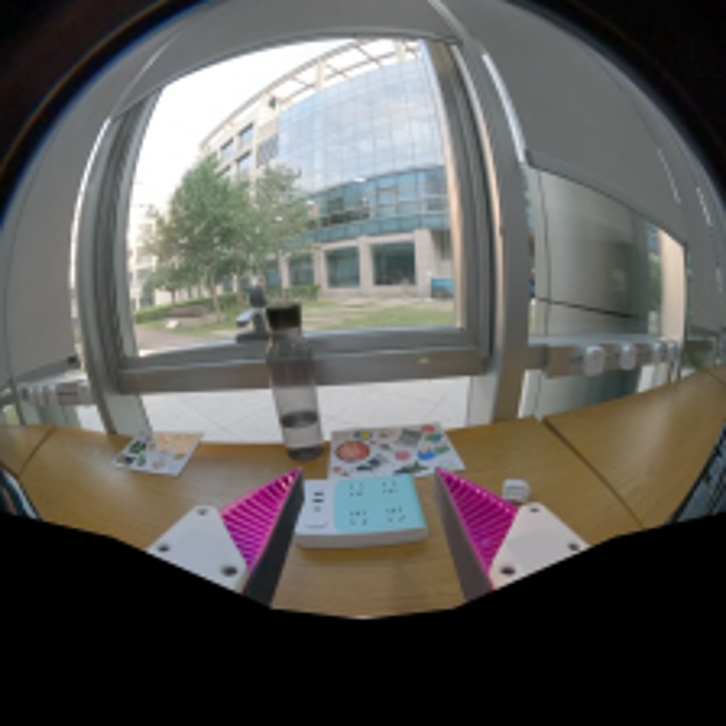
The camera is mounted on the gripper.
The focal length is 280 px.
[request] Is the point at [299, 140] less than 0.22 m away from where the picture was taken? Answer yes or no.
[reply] No
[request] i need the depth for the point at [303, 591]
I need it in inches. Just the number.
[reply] 8.0
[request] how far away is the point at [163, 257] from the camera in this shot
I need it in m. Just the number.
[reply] 0.480
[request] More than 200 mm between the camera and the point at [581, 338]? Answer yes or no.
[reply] Yes
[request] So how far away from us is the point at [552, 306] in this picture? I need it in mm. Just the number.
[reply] 1092
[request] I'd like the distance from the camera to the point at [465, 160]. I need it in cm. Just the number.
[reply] 41.6
